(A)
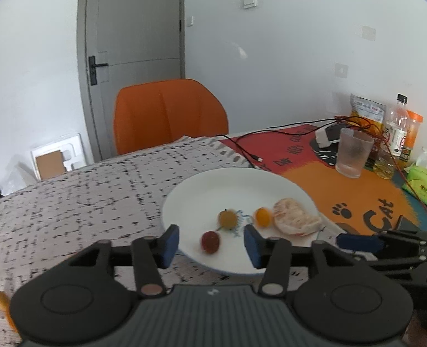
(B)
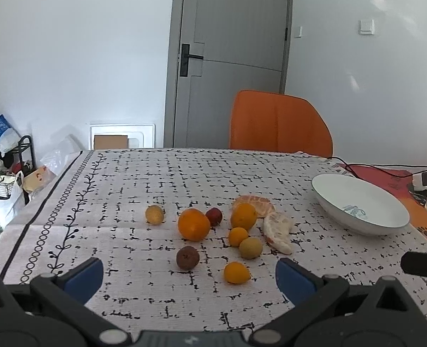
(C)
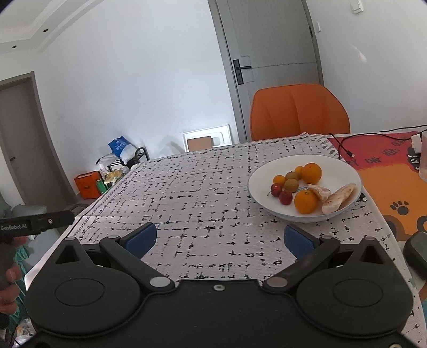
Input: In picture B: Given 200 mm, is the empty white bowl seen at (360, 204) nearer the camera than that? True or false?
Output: false
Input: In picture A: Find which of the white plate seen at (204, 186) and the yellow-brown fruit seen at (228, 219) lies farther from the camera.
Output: That's the white plate.
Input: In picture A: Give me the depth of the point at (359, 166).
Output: I'd estimate 390 mm.
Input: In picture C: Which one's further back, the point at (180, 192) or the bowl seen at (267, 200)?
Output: The point at (180, 192) is the farther one.
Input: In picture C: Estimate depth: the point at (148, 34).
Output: Looks like 1484 mm.
